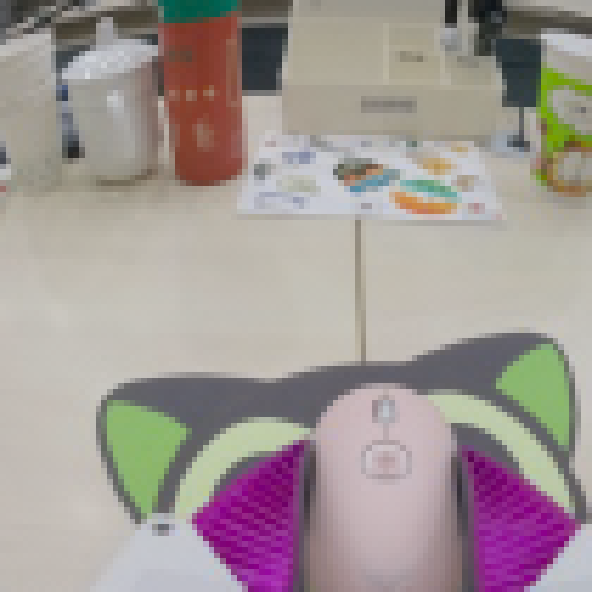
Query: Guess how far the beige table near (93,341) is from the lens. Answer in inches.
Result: 11.2 inches
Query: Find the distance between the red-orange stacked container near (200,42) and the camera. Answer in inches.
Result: 13.0 inches
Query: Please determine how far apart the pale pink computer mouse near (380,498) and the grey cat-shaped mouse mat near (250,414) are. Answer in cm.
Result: 11.7 centimeters
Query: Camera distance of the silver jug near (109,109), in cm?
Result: 35.3 centimeters
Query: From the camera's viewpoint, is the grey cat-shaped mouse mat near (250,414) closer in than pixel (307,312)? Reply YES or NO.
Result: YES
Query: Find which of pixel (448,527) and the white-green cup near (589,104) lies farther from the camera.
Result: the white-green cup near (589,104)
